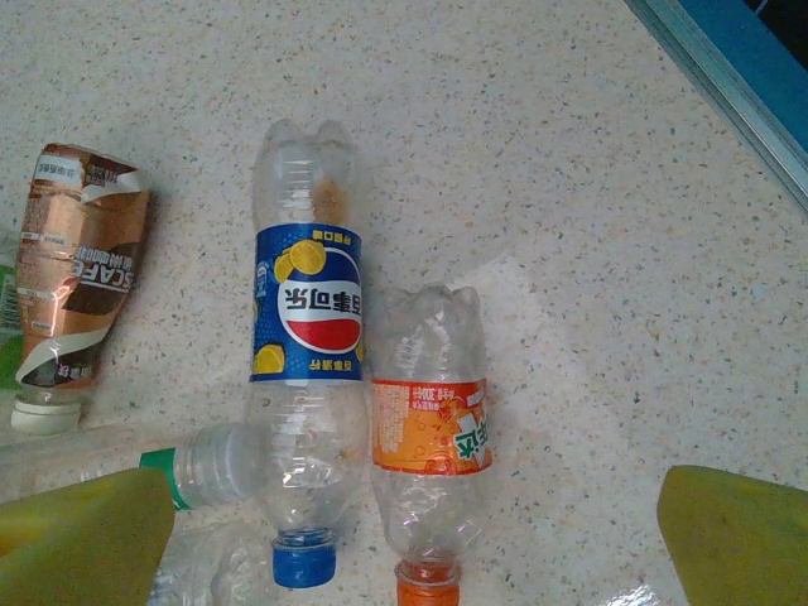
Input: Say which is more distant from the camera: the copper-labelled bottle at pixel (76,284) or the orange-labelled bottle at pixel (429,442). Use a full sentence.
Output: Ranking the copper-labelled bottle at pixel (76,284) and the orange-labelled bottle at pixel (429,442) by depth, the farther comes out as the copper-labelled bottle.
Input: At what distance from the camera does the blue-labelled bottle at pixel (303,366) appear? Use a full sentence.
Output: Measured from the camera, the blue-labelled bottle at pixel (303,366) is 23.1 cm away.
